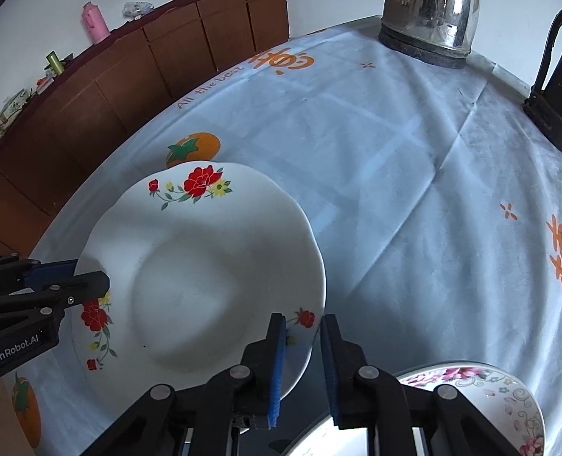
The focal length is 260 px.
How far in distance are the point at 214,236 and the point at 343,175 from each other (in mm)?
105

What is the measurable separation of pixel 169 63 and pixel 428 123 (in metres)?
1.81

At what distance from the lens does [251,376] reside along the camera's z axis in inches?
2.81

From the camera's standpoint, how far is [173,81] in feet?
4.97

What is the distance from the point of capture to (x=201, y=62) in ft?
5.11

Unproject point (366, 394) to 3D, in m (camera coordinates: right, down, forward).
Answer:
(0.025, 0.050, 0.064)

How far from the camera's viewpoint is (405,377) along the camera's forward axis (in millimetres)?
89

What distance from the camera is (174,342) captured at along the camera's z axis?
144mm

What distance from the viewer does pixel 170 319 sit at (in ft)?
0.50

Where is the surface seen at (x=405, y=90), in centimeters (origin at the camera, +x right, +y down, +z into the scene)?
(14.0, -16.6, 24.9)

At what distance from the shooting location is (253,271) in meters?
0.16

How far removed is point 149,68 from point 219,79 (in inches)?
61.31

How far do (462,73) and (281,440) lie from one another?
0.49m

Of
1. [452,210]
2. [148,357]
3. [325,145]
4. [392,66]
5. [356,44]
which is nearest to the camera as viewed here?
[148,357]

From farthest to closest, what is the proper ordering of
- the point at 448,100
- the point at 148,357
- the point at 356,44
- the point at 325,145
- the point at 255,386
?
the point at 356,44 → the point at 448,100 → the point at 325,145 → the point at 148,357 → the point at 255,386

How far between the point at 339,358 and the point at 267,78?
30.4 cm

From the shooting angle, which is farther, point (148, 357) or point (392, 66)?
point (392, 66)

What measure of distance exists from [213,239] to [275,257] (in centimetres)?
4.8

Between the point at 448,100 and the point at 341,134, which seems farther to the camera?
the point at 448,100

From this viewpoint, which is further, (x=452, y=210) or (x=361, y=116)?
(x=361, y=116)

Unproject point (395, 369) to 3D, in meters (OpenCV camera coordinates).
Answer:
(0.066, 0.081, 0.124)

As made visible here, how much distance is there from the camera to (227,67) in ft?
5.75

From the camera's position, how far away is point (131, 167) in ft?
0.76
